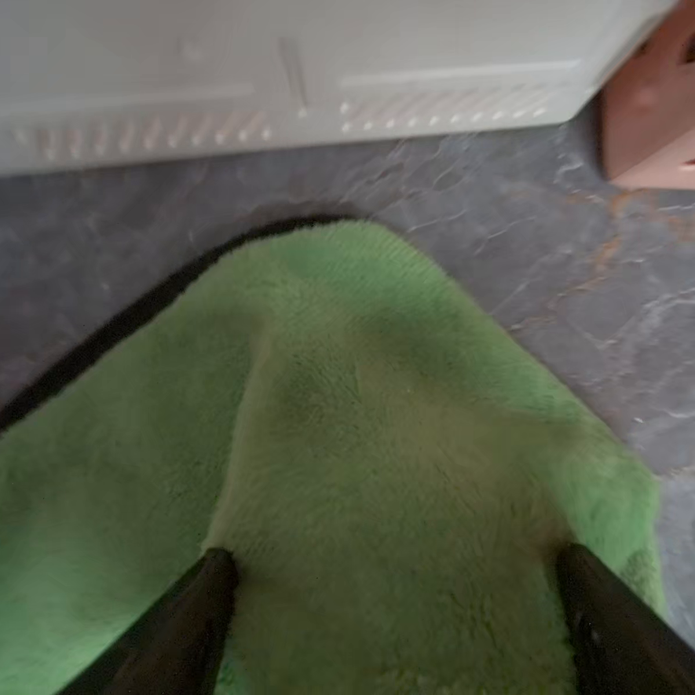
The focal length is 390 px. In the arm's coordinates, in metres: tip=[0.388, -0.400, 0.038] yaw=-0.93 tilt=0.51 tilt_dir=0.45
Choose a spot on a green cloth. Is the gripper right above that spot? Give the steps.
Green cloth: pixel (324, 423)
Going straight down, the gripper lands at: (396, 564)
Offset right in the image ≈ -0.016 m
Offset up in the image ≈ 0.033 m
Image right, in the arm's axes = (cos(yaw), sin(yaw)) = (cos(-0.93), sin(-0.93)) = (0.598, -0.802)
Image up, in the arm's axes = (-sin(yaw), cos(yaw)) = (0.802, 0.598)
Move = offset right × image right + offset up × image up = -0.016 × (0.598, -0.802) + 0.033 × (0.802, 0.598) = (0.017, 0.033) m
Target = tip + move = (0.388, -0.400) + (0.017, 0.033) = (0.405, -0.367) m
Length of the move = √(0.017² + 0.033²) = 0.037 m
Lined up (within 0.02 m)? 0.037 ≥ 0.02, so no
